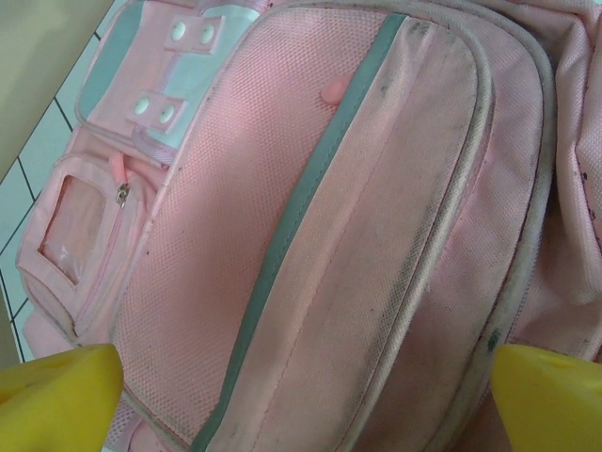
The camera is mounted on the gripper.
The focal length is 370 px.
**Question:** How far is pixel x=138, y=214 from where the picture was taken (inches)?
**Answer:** 9.0

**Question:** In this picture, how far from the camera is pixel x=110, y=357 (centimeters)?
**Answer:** 9.0

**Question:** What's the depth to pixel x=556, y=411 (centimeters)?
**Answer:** 7.3

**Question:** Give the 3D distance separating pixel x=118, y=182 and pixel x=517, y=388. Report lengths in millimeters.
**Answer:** 250

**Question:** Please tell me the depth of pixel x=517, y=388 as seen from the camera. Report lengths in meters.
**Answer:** 0.084

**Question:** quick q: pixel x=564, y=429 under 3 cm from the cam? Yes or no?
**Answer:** no

